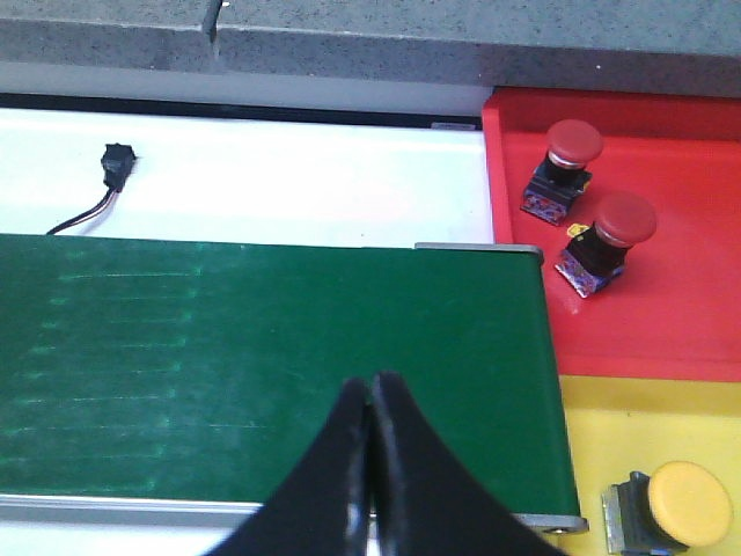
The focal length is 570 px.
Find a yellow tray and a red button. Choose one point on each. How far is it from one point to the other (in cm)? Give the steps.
Yellow tray: pixel (629, 423), depth ~ 36.2 cm
Red button: pixel (574, 141), depth ~ 38.5 cm
Offset in the image plane ~ 18.4 cm
Depth offset = 38.5 - 36.2 = 2.3 cm
Distance = sqrt(offset in the image plane**2 + depth offset**2) = sqrt(18.4**2 + 2.3**2) = 18.5 cm
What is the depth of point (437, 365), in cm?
30.8
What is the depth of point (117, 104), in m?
0.50
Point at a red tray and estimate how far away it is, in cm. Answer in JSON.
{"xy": [665, 321], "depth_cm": 39.9}
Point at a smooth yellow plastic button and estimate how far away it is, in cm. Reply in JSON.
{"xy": [690, 503], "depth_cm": 26.5}
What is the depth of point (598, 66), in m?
0.43
